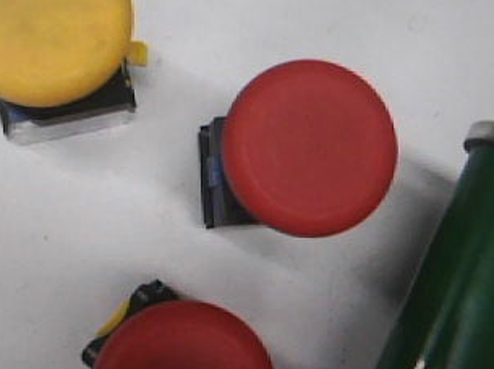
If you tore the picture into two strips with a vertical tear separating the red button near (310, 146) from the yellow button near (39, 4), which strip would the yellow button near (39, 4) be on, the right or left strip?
left

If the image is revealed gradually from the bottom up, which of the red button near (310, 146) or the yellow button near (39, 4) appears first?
the red button

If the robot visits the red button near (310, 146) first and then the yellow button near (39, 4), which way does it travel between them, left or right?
left

